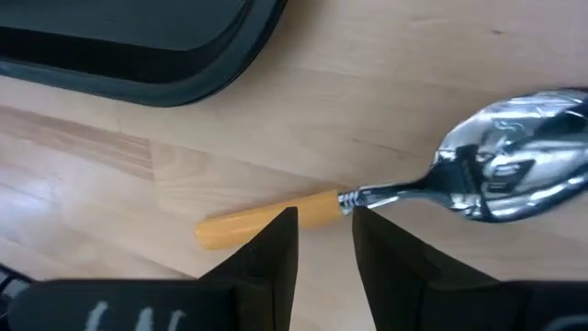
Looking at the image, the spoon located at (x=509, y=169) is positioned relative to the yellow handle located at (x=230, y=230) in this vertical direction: up.
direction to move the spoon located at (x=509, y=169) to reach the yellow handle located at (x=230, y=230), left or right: left
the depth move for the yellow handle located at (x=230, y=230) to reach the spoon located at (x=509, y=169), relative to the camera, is closer
